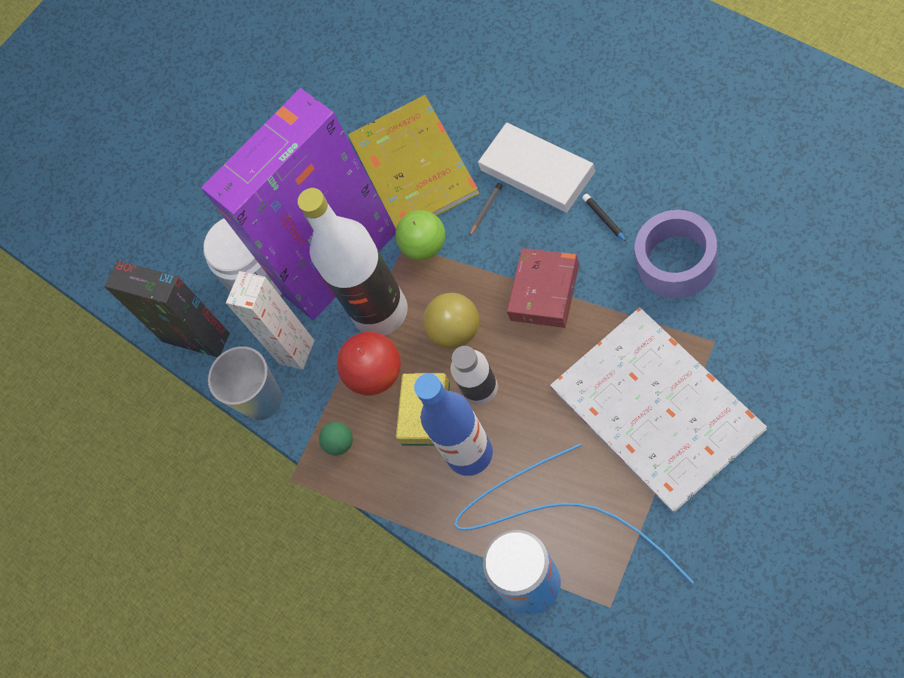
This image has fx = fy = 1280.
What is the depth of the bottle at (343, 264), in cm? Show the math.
True size ≈ 7.3 cm
Edge pixels: (323, 278), (373, 244)
Size in the image = √((373 - 323)² + (278 - 244)²) = 60 px
Depth = focal length × true size / size in the image = 1280 × 7.3 / 60 = 155.7 cm
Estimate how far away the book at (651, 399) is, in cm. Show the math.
True size ≈ 22.1 cm
Edge pixels: (597, 344), (720, 470)
Size in the image = √((720 - 597)² + (470 - 344)²) = 176 px
Depth = focal length × true size / size in the image = 1280 × 22.1 / 176 = 160.7 cm
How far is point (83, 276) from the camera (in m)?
1.84
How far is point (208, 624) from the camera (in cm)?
225.5
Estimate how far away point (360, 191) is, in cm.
162.8
